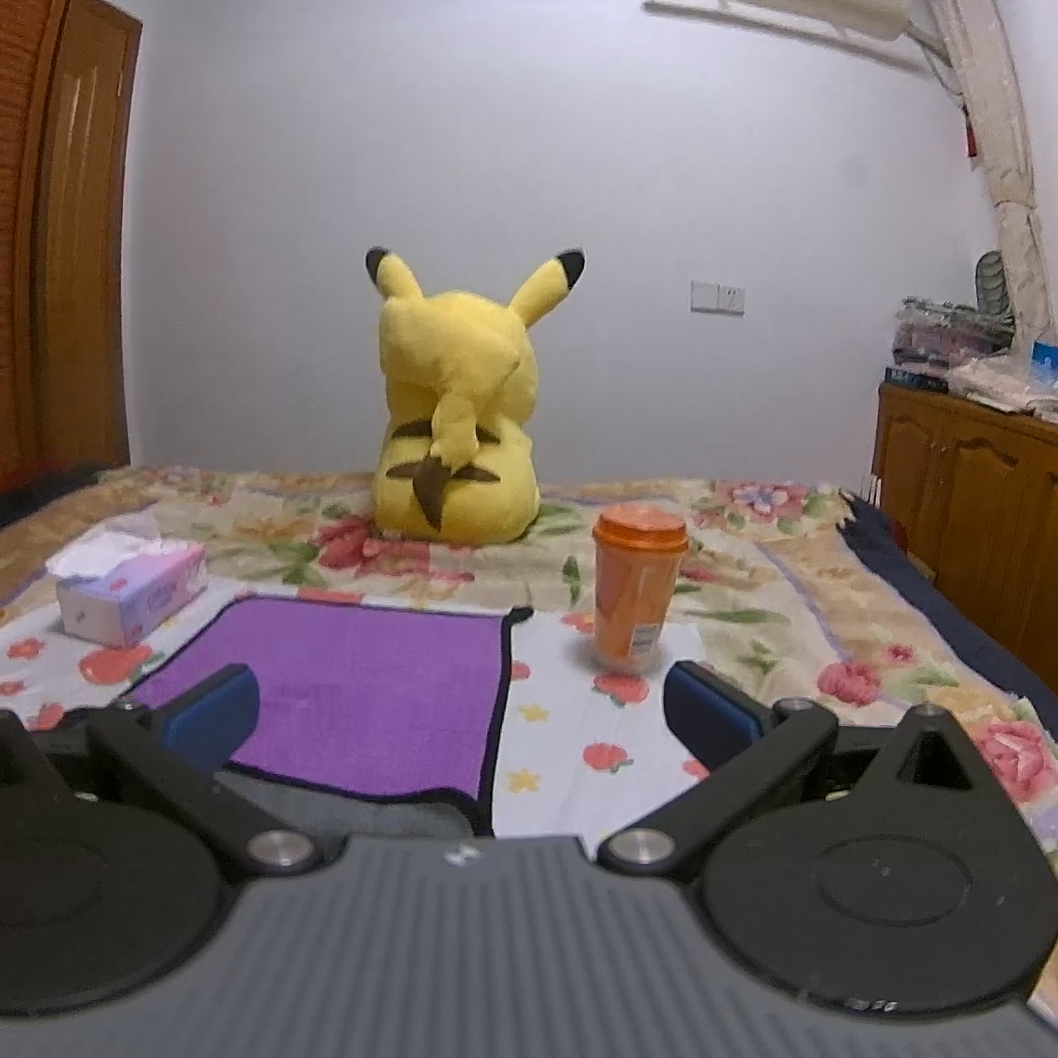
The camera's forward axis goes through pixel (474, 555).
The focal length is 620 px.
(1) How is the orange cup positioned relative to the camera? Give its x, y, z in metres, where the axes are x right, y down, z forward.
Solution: (0.136, 0.011, 0.474)
